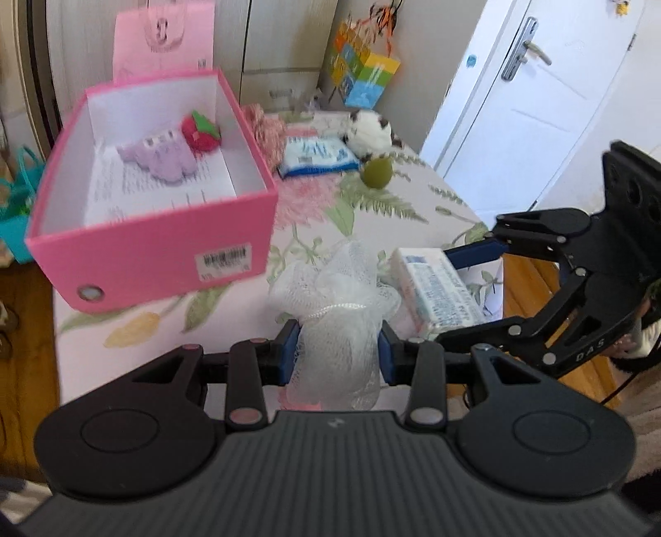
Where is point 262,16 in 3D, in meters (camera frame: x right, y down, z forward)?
(-0.248, -0.832, 0.816)

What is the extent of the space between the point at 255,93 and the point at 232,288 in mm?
1060

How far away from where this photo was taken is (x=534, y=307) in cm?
128.9

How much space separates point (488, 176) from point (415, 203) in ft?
2.529

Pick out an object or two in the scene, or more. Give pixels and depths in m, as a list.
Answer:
- green ball (376,172): 0.421 m
- floral tablecloth (314,198): 0.392 m
- open pink box (157,248): 0.202 m
- white-and-brown plush (369,130): 0.427 m
- white door (537,103): 0.777 m
- purple plush (165,159): 0.329 m

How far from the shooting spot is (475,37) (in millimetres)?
541

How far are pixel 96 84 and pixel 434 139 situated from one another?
3.562ft

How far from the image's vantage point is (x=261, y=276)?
0.301 m

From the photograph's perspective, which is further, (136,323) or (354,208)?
(354,208)

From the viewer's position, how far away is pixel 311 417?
0.059 meters

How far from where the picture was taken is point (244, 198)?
0.686 ft

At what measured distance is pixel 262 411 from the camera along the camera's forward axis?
0.062 m

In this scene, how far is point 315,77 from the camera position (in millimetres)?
1158

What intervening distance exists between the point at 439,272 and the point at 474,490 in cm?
19.1

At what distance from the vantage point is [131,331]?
22.7 centimetres

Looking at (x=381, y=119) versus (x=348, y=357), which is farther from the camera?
(x=381, y=119)

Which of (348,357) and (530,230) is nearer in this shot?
(348,357)

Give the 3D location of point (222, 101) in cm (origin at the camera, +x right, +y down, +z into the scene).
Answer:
(-14.8, -20.4, 35.4)
